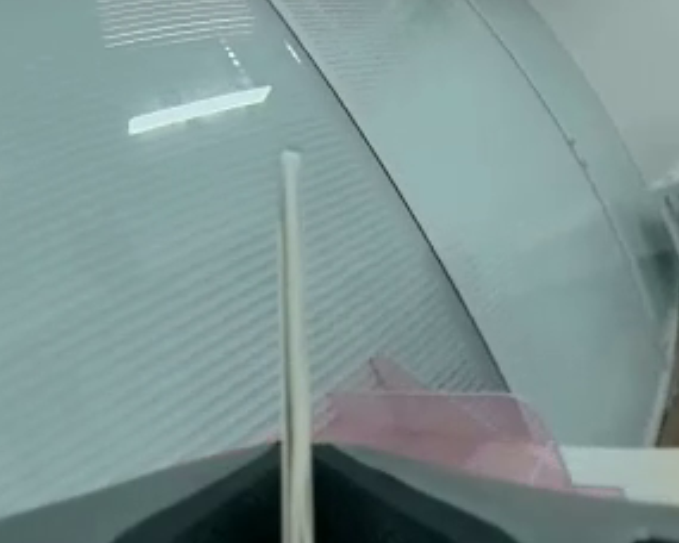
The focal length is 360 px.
- the surface at 191,75 observed depth (cm): 58.7
- the surface at 215,122 camera distance (cm): 58.2
- depth reading for the surface at 156,353 (cm): 43.4
- measured distance the surface at 601,296 to the surface at 339,132 (cm): 108.6
- measured depth of the surface at 606,248 (cm): 128.7
- the surface at 339,132 or the surface at 601,296 nearer camera: surface at 339,132
- the surface at 67,182 → the surface at 191,75 length (cm): 30.9
